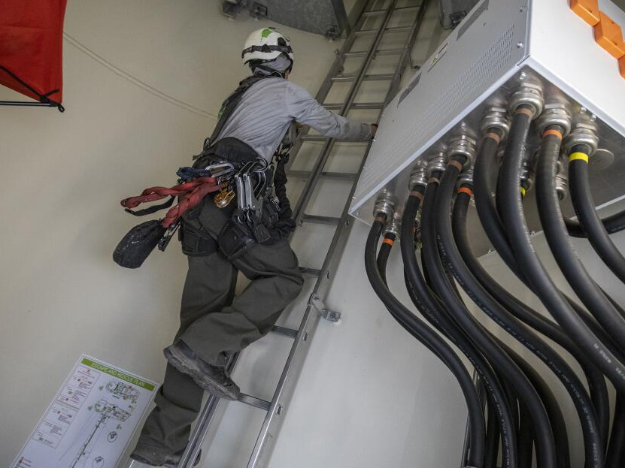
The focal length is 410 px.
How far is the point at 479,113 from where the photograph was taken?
90 centimetres

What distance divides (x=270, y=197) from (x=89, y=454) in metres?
1.09

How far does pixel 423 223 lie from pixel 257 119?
883 mm

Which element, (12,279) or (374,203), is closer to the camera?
(374,203)

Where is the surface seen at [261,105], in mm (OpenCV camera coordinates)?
(-195, -500, 1594)

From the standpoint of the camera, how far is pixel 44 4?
152cm

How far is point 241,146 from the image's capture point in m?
1.51

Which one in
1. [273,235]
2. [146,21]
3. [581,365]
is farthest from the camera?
[146,21]

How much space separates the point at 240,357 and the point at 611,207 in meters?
1.30

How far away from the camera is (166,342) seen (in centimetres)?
173

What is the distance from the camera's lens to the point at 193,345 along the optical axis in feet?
4.29

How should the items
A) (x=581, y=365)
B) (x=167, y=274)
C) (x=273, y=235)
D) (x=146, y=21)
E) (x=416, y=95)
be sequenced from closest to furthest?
(x=581, y=365) → (x=416, y=95) → (x=273, y=235) → (x=167, y=274) → (x=146, y=21)

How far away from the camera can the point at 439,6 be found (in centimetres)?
213

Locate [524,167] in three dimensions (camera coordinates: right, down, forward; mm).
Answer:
(516, -161, 967)

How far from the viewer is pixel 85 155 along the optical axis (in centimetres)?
189

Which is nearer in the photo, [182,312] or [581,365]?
[581,365]

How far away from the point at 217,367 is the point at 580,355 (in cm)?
103

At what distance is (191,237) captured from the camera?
1.51 metres

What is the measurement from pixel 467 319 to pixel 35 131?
6.18 ft

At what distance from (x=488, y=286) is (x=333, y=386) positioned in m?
0.74

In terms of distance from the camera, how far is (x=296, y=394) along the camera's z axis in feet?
4.75

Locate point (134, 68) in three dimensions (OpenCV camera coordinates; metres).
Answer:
(-0.89, -0.83, 2.10)
